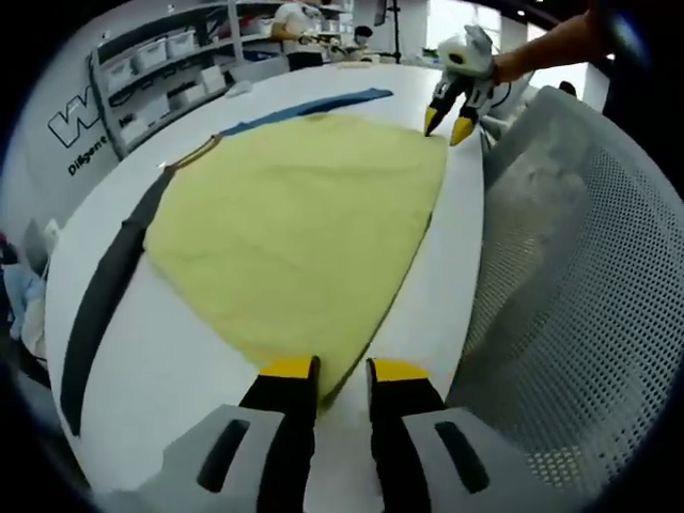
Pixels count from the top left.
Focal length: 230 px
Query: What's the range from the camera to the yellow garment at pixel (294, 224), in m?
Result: 0.186 m
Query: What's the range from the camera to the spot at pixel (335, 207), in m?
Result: 0.197 m
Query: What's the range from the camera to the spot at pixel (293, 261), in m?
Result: 0.164 m
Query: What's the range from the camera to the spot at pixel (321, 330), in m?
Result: 0.132 m
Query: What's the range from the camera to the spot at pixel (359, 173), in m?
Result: 0.230 m
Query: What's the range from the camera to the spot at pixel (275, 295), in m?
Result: 0.147 m
